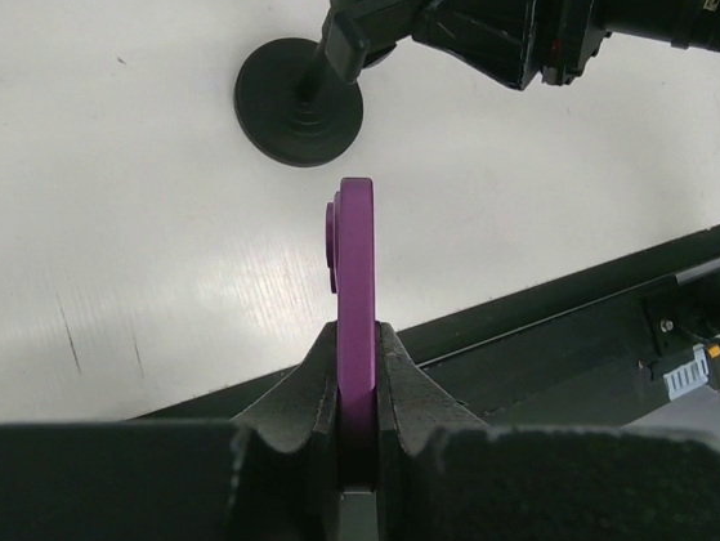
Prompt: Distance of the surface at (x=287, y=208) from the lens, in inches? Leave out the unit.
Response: 17.0

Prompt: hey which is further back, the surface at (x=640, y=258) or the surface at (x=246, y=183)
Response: surface at (x=640, y=258)

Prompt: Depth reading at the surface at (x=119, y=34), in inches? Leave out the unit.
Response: 15.7

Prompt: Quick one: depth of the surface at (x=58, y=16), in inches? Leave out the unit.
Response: 15.1

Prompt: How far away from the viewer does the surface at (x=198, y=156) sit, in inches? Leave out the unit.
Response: 16.1

